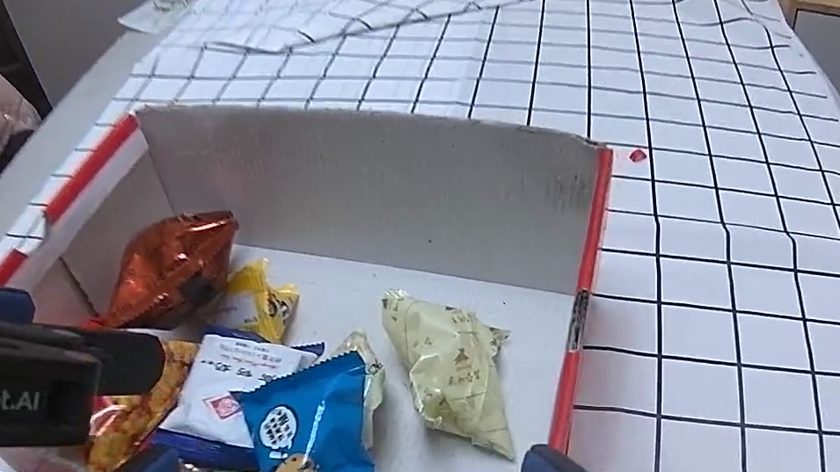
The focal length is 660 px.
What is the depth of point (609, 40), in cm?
54.6
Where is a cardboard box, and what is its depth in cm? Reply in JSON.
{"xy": [481, 217], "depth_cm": 34.6}
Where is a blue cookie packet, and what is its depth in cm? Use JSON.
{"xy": [305, 419], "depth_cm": 27.1}
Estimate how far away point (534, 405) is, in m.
0.322
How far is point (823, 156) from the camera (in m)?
0.404
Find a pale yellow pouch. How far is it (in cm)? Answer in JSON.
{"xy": [447, 352], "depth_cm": 29.1}
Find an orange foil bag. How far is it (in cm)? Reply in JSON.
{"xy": [173, 269], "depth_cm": 32.7}
